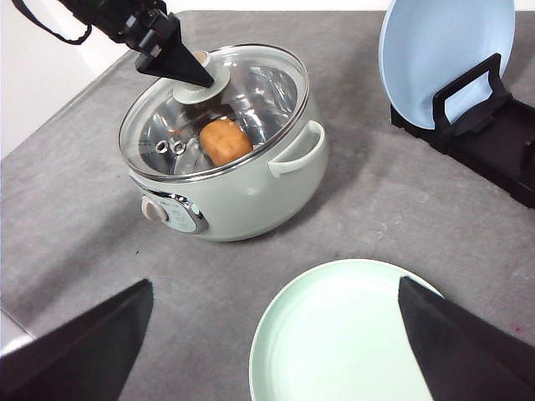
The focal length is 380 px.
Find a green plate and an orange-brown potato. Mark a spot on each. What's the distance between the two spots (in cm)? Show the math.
Green plate: at (331, 342), depth: about 37.5 cm
Orange-brown potato: at (223, 141), depth: about 47.1 cm
Offset across the image: about 24.5 cm
Depth offset = 47.1 - 37.5 = 9.6 cm
Straight-line distance = sqrt(offset across the image^2 + depth offset^2) = sqrt(24.5^2 + 9.6^2) = 26.3 cm
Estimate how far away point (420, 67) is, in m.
0.471
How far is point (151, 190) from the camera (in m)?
0.422
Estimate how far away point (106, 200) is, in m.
0.618
